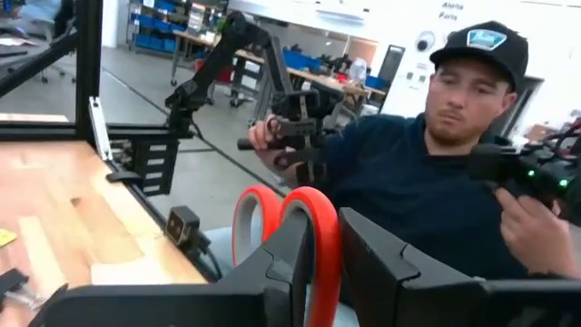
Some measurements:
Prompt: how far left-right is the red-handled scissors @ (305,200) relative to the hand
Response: 0.006 m to the left

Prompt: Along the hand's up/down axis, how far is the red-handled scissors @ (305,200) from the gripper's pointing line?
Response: 0.009 m up

